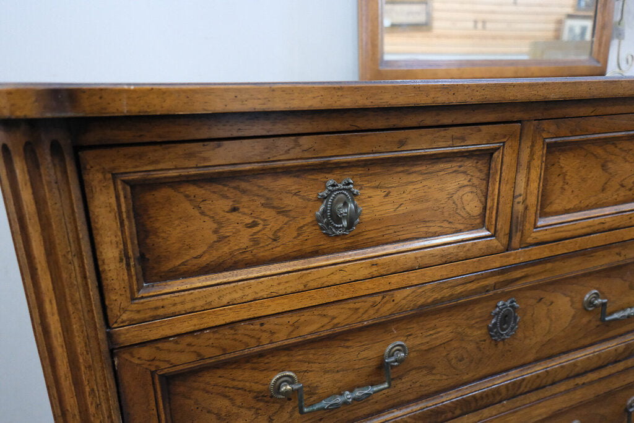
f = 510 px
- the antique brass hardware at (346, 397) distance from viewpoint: 55.1 centimetres
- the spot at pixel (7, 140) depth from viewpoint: 39.3 centimetres
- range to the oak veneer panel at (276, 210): 49.0 centimetres
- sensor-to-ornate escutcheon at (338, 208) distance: 51.1 centimetres
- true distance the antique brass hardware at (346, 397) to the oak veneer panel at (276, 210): 22.1 centimetres
